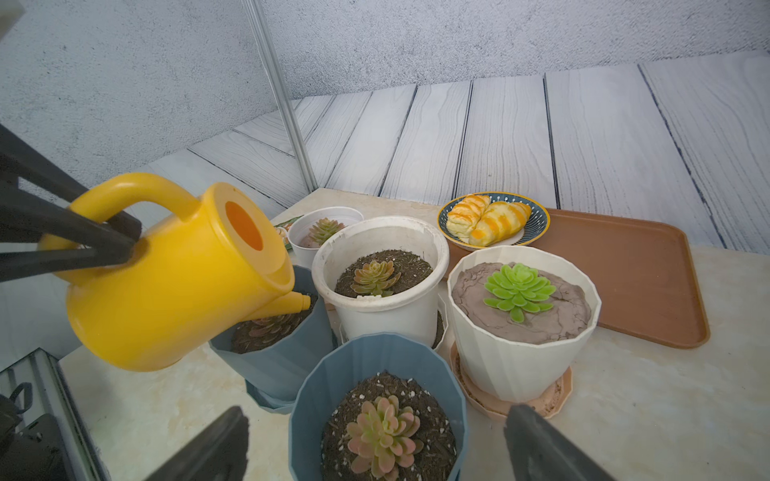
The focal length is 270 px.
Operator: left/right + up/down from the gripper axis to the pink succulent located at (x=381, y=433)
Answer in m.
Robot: right 0.001 m / down 0.129 m
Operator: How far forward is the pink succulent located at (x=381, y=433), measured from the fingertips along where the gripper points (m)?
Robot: 0.073 m
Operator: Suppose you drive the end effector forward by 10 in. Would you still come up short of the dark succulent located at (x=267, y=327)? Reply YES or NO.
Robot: NO
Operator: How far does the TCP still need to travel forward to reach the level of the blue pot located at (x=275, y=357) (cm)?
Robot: 14.1 cm
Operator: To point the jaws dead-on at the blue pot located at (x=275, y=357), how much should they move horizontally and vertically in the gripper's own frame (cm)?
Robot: left 10.8 cm / down 12.3 cm
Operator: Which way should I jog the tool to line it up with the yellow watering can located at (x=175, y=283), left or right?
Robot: left
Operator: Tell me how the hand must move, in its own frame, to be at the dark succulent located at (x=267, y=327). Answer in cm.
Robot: left 13.3 cm / down 12.3 cm / forward 18.4 cm
